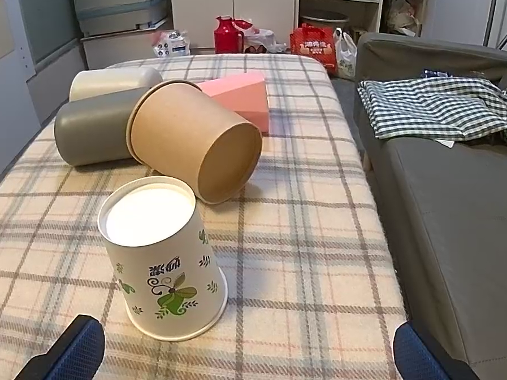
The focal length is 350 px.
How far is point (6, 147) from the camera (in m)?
1.233
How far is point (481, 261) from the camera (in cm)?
49.3
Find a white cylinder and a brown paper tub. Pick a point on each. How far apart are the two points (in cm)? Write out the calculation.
White cylinder: pixel (170, 279), depth ~ 17.5 cm
Brown paper tub: pixel (182, 134), depth ~ 25.4 cm
Gap in the image plane ~ 9.5 cm
Depth gap = 25.4 - 17.5 = 7.9 cm
Total distance = sqrt(gap in the image plane**2 + depth gap**2) = sqrt(9.5**2 + 7.9**2) = 12.4 cm
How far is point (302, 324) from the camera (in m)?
0.213
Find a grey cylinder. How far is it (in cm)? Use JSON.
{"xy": [91, 126], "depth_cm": 29.9}
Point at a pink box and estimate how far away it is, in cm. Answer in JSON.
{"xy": [242, 94], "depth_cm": 33.5}
